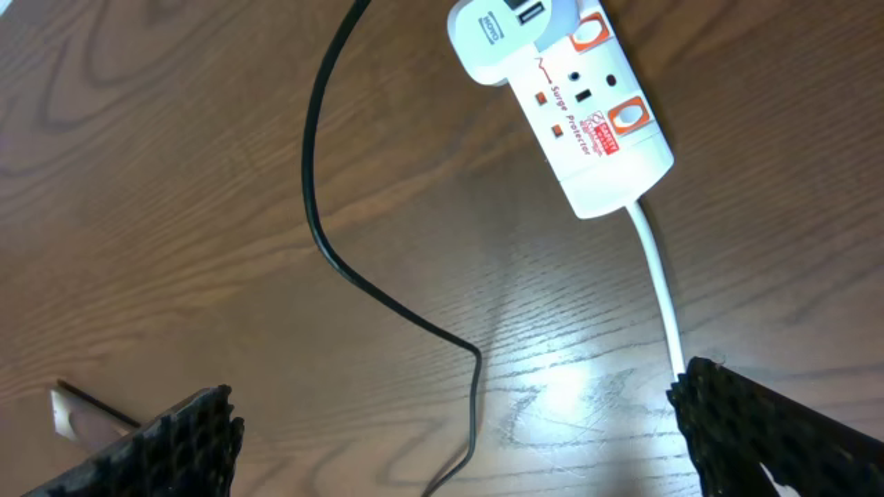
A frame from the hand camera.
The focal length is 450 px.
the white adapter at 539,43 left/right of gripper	right
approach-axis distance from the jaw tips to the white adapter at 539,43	190 mm
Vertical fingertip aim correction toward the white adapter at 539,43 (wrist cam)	up
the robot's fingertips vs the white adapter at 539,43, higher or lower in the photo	lower
